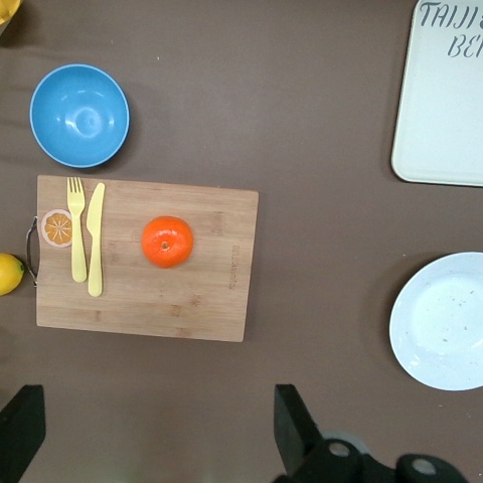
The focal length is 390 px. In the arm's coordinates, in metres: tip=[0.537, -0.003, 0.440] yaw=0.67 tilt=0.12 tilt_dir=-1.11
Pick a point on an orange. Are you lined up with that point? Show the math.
Orange: at (167, 235)
Where the gripper would land: (184, 234)
Offset right in the image: about -0.023 m
Offset up in the image: about -0.001 m
Image right, in the arm's axes = (cos(yaw), sin(yaw)) = (cos(0.67), sin(0.67)) = (0.784, 0.621)
Image up, in the arm's axes = (-sin(yaw), cos(yaw)) = (-0.621, 0.784)
Move = offset right * image right + offset up * image up = -0.023 * (0.784, 0.621) + (-0.001) * (-0.621, 0.784) = (-0.017, -0.015) m
New position = tip + move = (0.537, -0.003) + (-0.017, -0.015) = (0.520, -0.018) m
Length of the move = sqrt((-0.017)^2 + (-0.015)^2) = 0.023 m
Lined up (within 0.02 m)? 0.023 >= 0.02, so no
